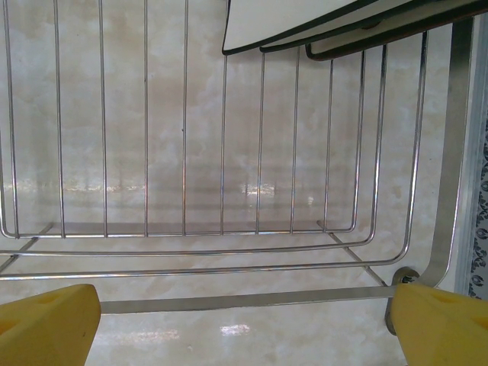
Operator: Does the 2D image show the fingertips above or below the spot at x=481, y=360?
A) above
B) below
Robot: A
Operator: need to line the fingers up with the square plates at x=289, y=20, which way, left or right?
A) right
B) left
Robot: A
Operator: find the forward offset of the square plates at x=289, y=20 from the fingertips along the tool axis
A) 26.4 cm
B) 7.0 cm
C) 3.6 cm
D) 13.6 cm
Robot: D
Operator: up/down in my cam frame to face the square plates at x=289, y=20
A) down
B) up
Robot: B
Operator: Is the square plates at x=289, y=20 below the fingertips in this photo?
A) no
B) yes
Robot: A
